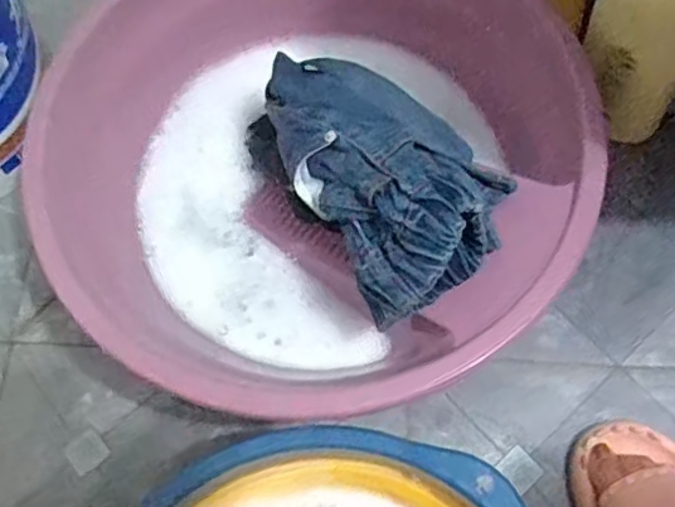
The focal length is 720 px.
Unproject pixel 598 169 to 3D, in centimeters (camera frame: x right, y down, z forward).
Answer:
(21.6, -6.9, 58.9)

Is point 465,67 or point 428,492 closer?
point 428,492

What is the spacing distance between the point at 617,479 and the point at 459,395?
15.7 centimetres

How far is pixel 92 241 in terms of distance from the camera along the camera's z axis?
626 millimetres

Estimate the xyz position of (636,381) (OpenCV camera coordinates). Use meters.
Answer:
(0.293, 0.125, 0.697)

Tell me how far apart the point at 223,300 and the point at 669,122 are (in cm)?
50.4

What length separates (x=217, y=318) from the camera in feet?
2.225

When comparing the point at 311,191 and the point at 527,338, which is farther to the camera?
the point at 527,338

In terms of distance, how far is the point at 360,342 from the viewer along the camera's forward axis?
2.189 ft

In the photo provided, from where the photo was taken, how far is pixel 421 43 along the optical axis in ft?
2.542

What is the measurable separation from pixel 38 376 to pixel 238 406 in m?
0.279

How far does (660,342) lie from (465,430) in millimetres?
221

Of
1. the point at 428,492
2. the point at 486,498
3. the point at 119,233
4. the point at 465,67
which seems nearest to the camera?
the point at 486,498

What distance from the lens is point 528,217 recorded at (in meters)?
0.629

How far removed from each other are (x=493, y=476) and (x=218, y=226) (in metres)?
0.363

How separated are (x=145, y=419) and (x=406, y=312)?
0.992ft

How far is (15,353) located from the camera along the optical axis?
0.731 metres

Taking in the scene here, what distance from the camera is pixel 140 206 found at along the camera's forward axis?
729 millimetres

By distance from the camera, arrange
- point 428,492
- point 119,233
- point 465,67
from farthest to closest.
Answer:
1. point 465,67
2. point 119,233
3. point 428,492

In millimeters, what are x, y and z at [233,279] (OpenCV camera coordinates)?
(-100, 25, 696)

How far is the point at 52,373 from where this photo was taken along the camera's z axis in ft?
2.363

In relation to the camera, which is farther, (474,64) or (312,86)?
(474,64)

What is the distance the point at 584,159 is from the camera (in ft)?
1.945
